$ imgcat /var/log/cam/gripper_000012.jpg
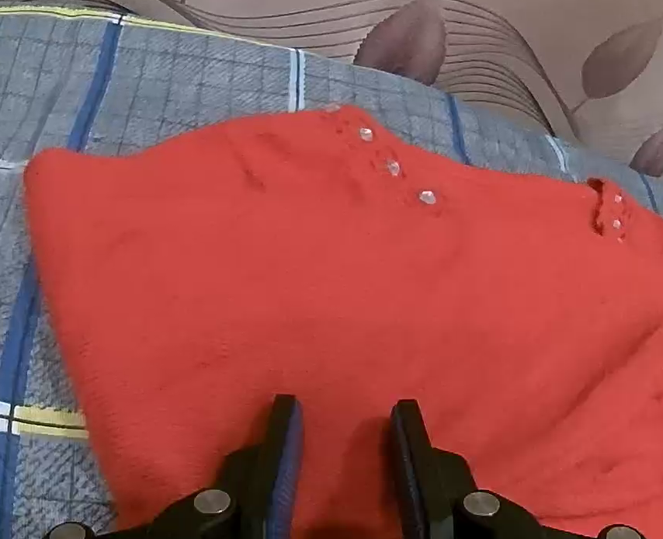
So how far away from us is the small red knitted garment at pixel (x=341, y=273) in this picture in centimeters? Roughly 16.3 cm.
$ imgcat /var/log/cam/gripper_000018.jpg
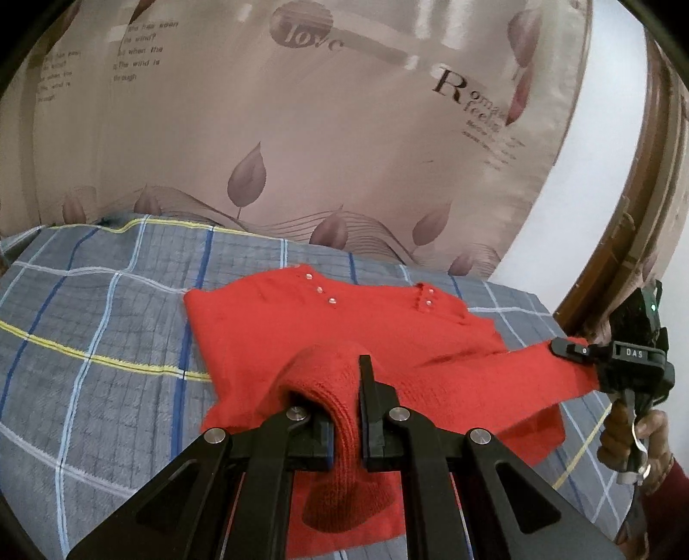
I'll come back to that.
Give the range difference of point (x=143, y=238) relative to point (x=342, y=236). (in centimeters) Just about -13.5 cm.
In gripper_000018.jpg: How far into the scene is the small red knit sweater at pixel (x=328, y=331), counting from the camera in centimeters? Maybe 26.4 cm.
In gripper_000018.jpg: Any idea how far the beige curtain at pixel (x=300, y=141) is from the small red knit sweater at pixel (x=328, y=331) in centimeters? Somewhere around 23.8 cm.
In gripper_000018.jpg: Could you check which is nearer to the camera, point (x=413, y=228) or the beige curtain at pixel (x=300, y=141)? The beige curtain at pixel (x=300, y=141) is the nearer one.
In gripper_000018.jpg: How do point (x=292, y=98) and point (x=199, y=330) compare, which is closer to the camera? It's point (x=199, y=330).
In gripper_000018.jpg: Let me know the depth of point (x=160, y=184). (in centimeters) Maybe 27.9 cm.
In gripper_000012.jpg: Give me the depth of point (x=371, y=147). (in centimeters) Looks like 22.6 cm.
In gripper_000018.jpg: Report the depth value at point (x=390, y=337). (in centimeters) I'd estimate 27.9 cm.
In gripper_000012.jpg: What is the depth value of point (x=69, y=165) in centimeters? Roughly 14.1 cm from the viewpoint.
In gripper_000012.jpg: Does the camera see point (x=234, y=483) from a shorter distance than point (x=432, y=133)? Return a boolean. True
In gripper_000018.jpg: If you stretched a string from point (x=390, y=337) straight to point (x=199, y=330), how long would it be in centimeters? Close to 19.2 cm.
